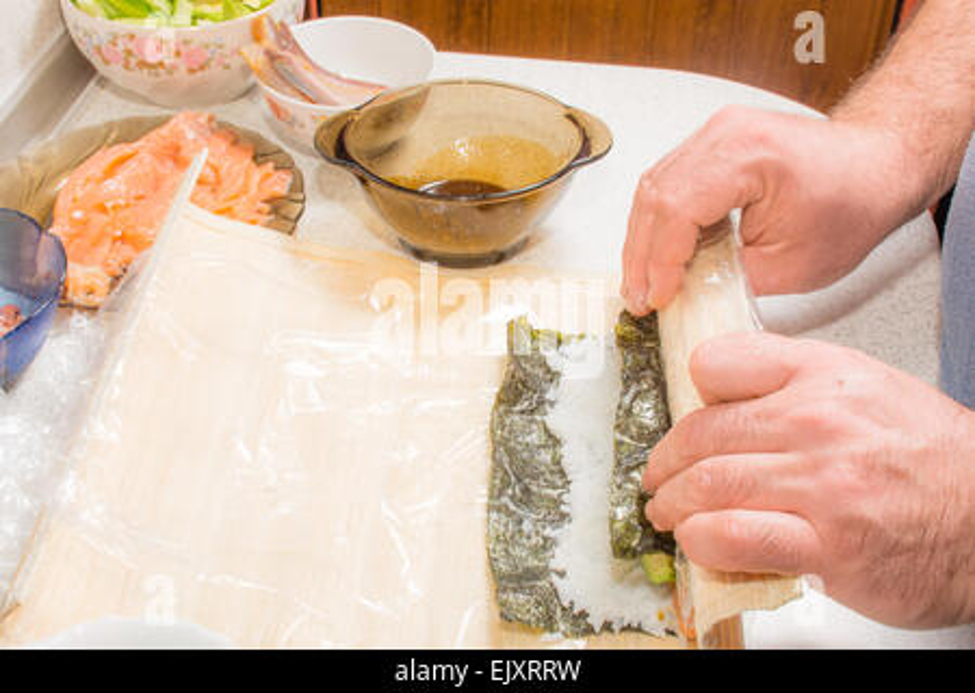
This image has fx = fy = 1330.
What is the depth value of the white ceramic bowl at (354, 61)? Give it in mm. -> 932 mm
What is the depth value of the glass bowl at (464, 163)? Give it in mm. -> 827 mm
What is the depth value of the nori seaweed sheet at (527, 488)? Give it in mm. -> 704 mm
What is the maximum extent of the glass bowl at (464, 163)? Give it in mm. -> 175 mm
